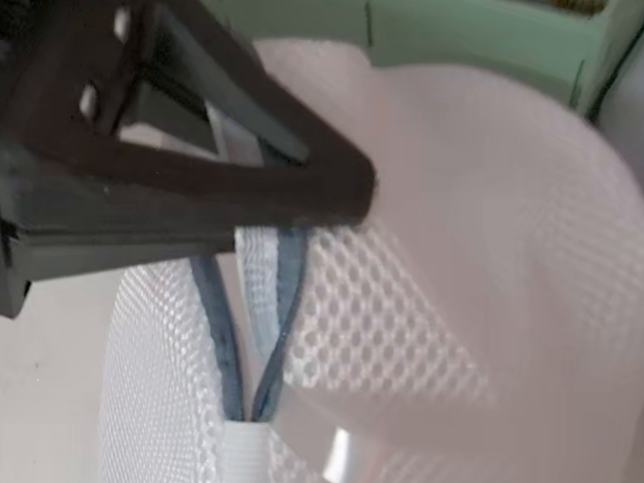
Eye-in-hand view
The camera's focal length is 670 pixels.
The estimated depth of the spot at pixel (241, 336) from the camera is 166 mm.
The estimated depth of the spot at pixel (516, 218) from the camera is 198 mm.
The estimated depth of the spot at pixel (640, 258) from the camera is 209 mm.
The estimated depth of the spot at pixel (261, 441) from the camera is 157 mm.
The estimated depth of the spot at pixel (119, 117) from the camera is 168 mm.
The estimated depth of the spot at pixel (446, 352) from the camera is 169 mm.
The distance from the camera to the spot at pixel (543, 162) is 211 mm.
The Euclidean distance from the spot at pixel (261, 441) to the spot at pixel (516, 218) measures 86 mm.
